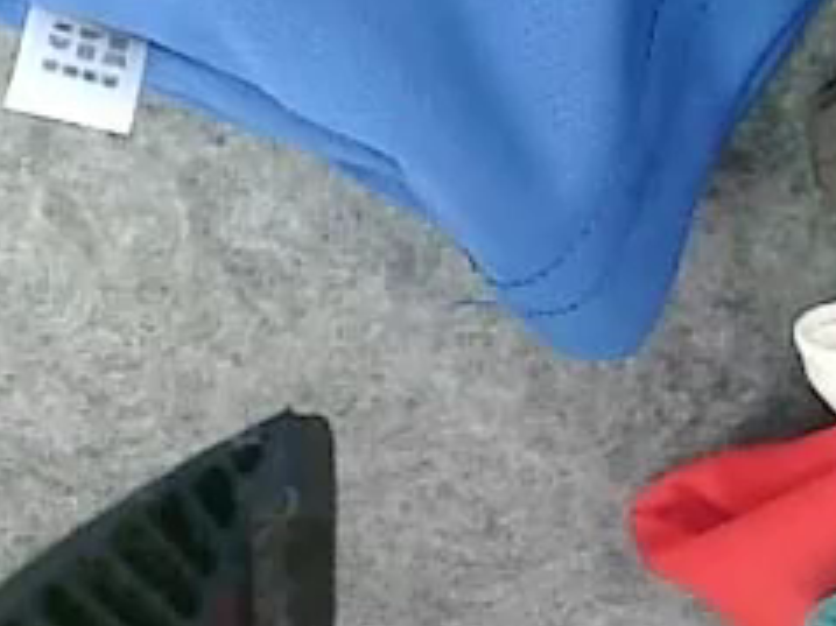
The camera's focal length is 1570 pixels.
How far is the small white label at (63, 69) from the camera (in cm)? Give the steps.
Real span ~ 1.4 cm
Endpoints: (19, 58), (138, 89)
Apparent span = sqrt((138 - 19)**2 + (89 - 58)**2) = 123 px
Distance = focal length * real span / apparent span = 1570 * 1.4 / 123 = 17.9 cm
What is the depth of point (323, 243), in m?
0.218
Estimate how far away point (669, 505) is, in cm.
22.9
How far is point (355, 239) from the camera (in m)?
0.218
